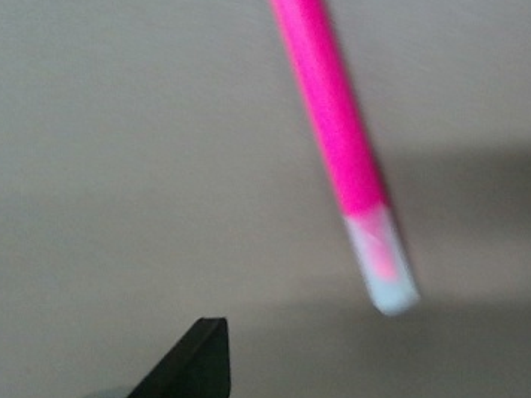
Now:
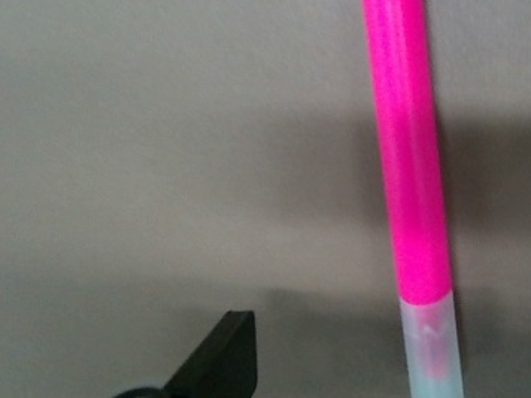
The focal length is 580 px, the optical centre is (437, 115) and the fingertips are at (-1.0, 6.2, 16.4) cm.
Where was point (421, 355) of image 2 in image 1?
[371, 259]
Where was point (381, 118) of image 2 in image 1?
[299, 75]
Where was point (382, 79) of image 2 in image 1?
[289, 47]
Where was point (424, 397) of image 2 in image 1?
[380, 295]
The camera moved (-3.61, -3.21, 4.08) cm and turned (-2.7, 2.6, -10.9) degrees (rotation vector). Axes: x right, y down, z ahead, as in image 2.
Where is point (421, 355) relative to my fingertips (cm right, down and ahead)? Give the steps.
Match in image 1: (371, 259)
Lens distortion: small
With the camera's turn undone = (371, 259) rotated by (2.7, -2.6, 10.9) degrees = (322, 214)
Parallax in y = 214 - 355 = -141 px
Pixels from centre = 214 - 115 = 99 px
Depth = (focal length * move down - pixels from centre * move ahead) / parallax = (580 * (-3.21) - 99 * 4.08) / (-141) = (-1861.8 - 403.92) / (-141) = -2265.72 / (-141) = 16.1 cm
Right of the camera = (x - centre x) * depth / focal length = (421 - 437) * 16.1 / 580 = -0.4 cm
Down from the camera = (y - centre y) * depth / focal length = (355 - 115) * 16.1 / 580 = 6.7 cm
From the fingertips = (right, down, depth) - fingertips = (-0.4, 6.7, 16.1) - (-1.0, 6.2, 16.4) = (0.6, 0.5, -0.3) cm
Between the fingers? yes
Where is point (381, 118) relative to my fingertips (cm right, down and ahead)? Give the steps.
Match in image 1: (299, 75)
Lens distortion: small
With the camera's turn undone = (299, 75) rotated by (2.7, -2.6, 10.9) degrees = (283, 19)
Parallax in y = 19 - 118 = -99 px
Pixels from centre = 19 - 115 = -96 px
Depth = (focal length * move down - pixels from centre * move ahead) / parallax = (580 * (-3.21) - (-96) * 4.08) / (-99) = (-1861.8 - (-391.68)) / (-99) = -1470.12 / (-99) = 14.8 cm
Right of the camera = (x - centre x) * depth / focal length = (381 - 437) * 14.8 / 580 = -1.4 cm
Down from the camera = (y - centre y) * depth / focal length = (118 - 115) * 14.8 / 580 = 0.1 cm
From the fingertips = (right, down, depth) - fingertips = (-1.4, 0.1, 14.8) - (-1.0, 6.2, 16.4) = (-0.4, -6.1, -1.6) cm
Between the fingers? no
